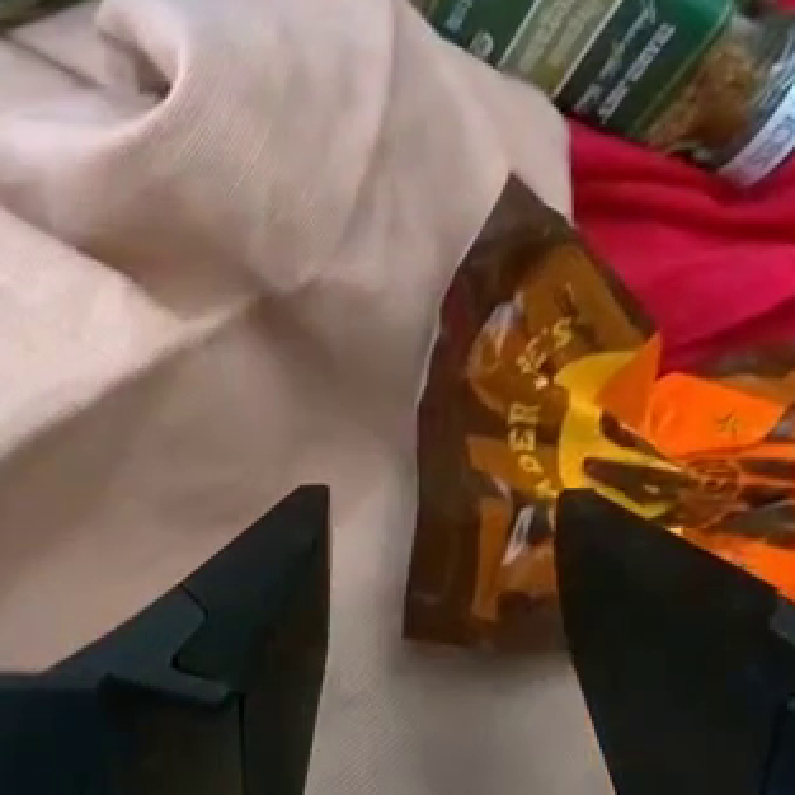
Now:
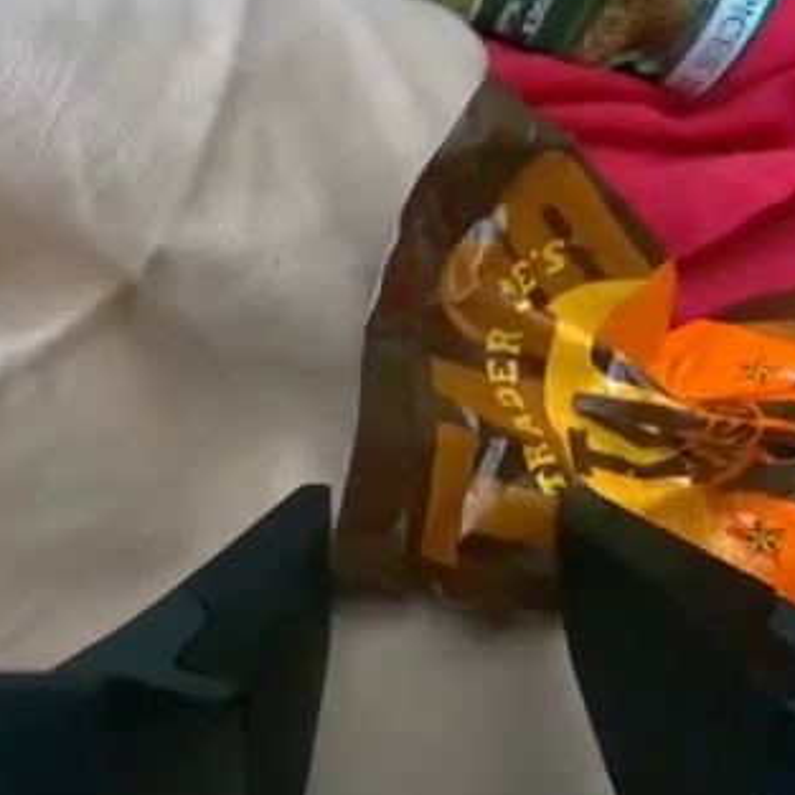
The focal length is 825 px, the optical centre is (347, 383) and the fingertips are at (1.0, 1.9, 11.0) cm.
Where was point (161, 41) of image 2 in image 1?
[328, 110]
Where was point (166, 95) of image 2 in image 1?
[330, 154]
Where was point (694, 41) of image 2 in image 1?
[749, 142]
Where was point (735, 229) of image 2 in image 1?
[763, 312]
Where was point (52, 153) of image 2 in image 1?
[244, 192]
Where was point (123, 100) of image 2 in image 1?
[300, 156]
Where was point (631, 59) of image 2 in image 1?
[690, 147]
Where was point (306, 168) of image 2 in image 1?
[425, 222]
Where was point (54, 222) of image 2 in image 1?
[229, 242]
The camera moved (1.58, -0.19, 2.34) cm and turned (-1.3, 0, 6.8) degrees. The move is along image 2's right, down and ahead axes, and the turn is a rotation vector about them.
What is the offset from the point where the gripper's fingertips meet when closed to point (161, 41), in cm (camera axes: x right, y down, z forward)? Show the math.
In image 1: (328, 110)
Lens distortion: small
Corrected for the turn = (328, 110) rotated by (1.3, 0, -6.8) degrees = (294, 93)
Parallax in x = 294 - 161 = 133 px
Pixels from centre = 294 - 347 = -53 px
Depth = (focal length * move right - pixels from centre * move ahead) / parallax = (825 * 1.58 - (-53) * 2.34) / 133 = (1303.5 - (-124.02)) / 133 = 1427.52 / 133 = 10.7 cm
Right of the camera = (x - centre x) * depth / focal length = (161 - 347) * 10.7 / 825 = -2.4 cm
Down from the camera = (y - centre y) * depth / focal length = (41 - 383) * 10.7 / 825 = -4.4 cm
From the fingertips = (right, down, depth) - fingertips = (-2.4, -4.4, 10.7) - (1.0, 1.9, 11.0) = (-3.4, -6.3, -0.3) cm
Between the fingers? no
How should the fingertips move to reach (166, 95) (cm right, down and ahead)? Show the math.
In image 1: (330, 154)
Lens distortion: small
Corrected for the turn = (330, 154) rotated by (1.3, 0, -6.8) degrees = (302, 137)
Parallax in x = 302 - 166 = 136 px
Pixels from centre = 302 - 347 = -45 px
Depth = (focal length * move right - pixels from centre * move ahead) / parallax = (825 * 1.58 - (-45) * 2.34) / 136 = (1303.5 - (-105.3)) / 136 = 1408.8 / 136 = 10.4 cm
Right of the camera = (x - centre x) * depth / focal length = (166 - 347) * 10.4 / 825 = -2.3 cm
Down from the camera = (y - centre y) * depth / focal length = (95 - 383) * 10.4 / 825 = -3.6 cm
From the fingertips = (right, down, depth) - fingertips = (-2.3, -3.6, 10.4) - (1.0, 1.9, 11.0) = (-3.3, -5.5, -0.6) cm
Between the fingers? no
